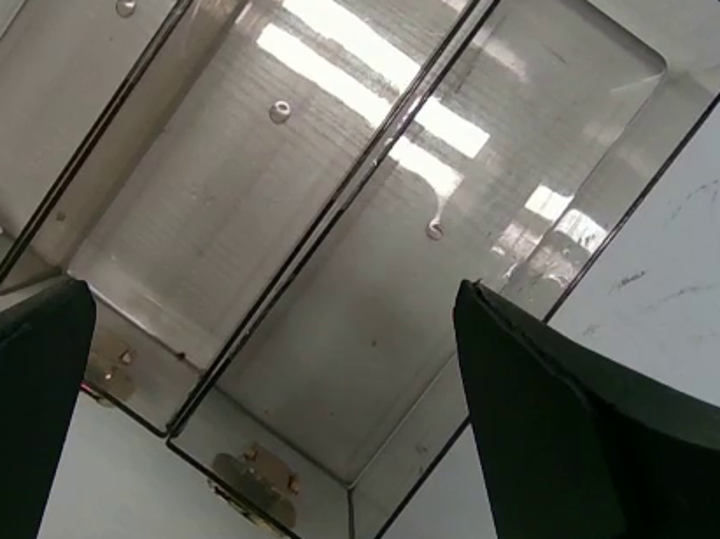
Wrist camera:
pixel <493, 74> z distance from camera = 11.1 inches
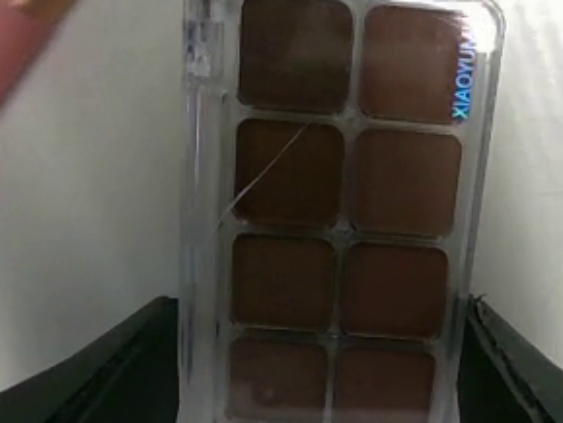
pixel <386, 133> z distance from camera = 5.2 inches
